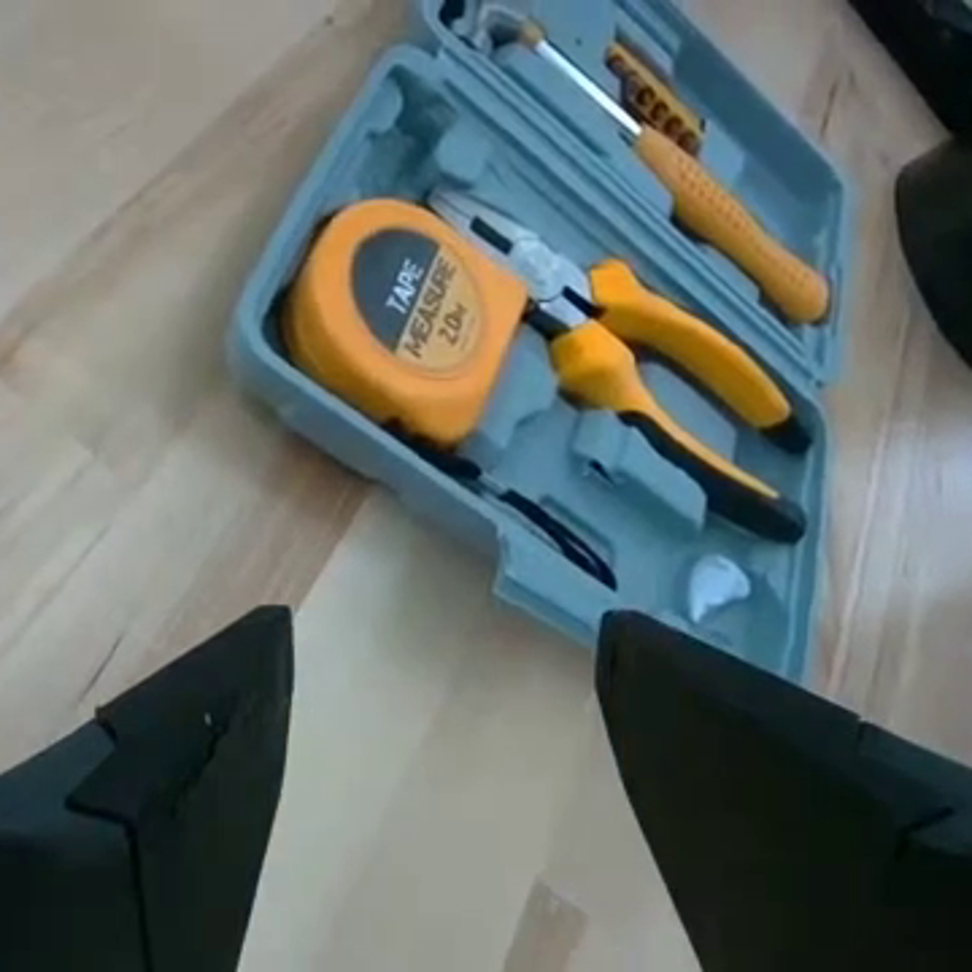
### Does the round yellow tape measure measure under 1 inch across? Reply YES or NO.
NO

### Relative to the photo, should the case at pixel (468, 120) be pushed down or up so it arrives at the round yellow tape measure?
down

